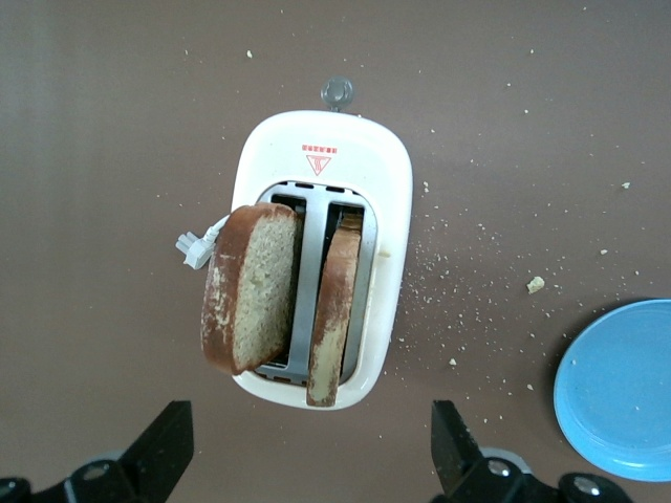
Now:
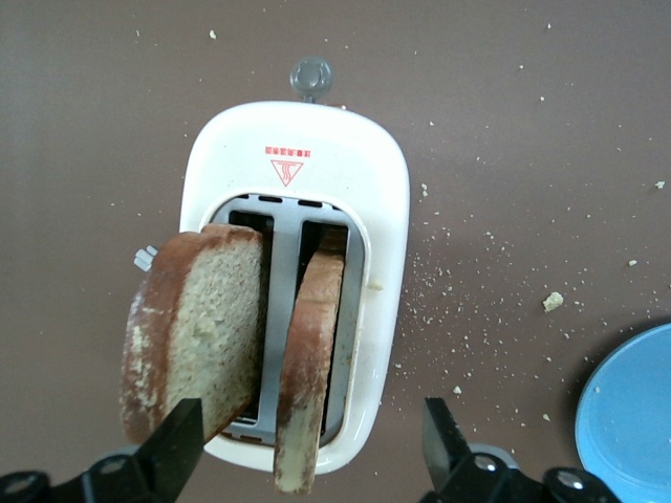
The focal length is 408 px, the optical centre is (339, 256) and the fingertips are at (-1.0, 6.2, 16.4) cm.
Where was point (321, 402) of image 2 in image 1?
[345, 329]
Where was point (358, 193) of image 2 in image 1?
[372, 181]
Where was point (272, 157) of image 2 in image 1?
[307, 153]
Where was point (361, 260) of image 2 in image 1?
[374, 234]
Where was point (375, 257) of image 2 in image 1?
[386, 231]
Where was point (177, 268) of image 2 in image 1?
[245, 228]
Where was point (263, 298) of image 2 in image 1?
[295, 265]
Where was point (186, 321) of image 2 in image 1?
[248, 267]
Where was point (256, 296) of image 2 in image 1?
[290, 262]
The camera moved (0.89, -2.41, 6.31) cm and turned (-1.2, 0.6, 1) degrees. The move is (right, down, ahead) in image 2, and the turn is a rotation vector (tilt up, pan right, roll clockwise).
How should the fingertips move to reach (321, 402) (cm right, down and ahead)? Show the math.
In image 1: (345, 329)
Lens distortion: small
With the camera's turn undone = (345, 329) rotated by (1.2, -0.6, -1) degrees = (342, 320)
Disparity in y = 320 − 402 = -82 px
Pixels from centre = 320 − 256 = 64 px
Depth = (focal length × move down − pixels from centre × move ahead) ÷ disparity = (408 × (-2.41) − 64 × 6.31) ÷ (-82) = (-983.28 − 403.84) ÷ (-82) = -1387.12 ÷ (-82) = 16.9 cm
Right of the camera = (x − centre x) × depth ÷ focal length = (321 − 339) × 16.9 ÷ 408 = -0.7 cm
Down from the camera = (y − centre y) × depth ÷ focal length = (402 − 256) × 16.9 ÷ 408 = 6.0 cm
Offset = (right, down, depth) − fingertips = (-0.7, 6.0, 16.9) − (-1.0, 6.2, 16.4) = (0.3, -0.2, 0.5) cm
Would closing now pinch that exact spot? maybe
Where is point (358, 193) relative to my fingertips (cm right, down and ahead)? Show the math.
In image 1: (372, 181)
Lens distortion: small
With the camera's turn undone = (372, 181) rotated by (1.2, -0.6, -1) degrees = (366, 172)
Disparity in y = 172 − 193 = -21 px
Pixels from centre = 172 − 256 = -84 px
Depth = (focal length × move down − pixels from centre × move ahead) ÷ disparity = (408 × (-2.41) − (-84) × 6.31) ÷ (-21) = (-983.28 − (-530.04)) ÷ (-21) = -453.24 ÷ (-21) = 21.6 cm
Right of the camera = (x − centre x) × depth ÷ focal length = (358 − 339) × 21.6 ÷ 408 = 1.0 cm
Down from the camera = (y − centre y) × depth ÷ focal length = (193 − 256) × 21.6 ÷ 408 = -3.3 cm
Offset = (right, down, depth) − fingertips = (1.0, -3.3, 21.6) − (-1.0, 6.2, 16.4) = (2.0, -9.5, 5.2) cm
Would closing now pinch that exact spot? no
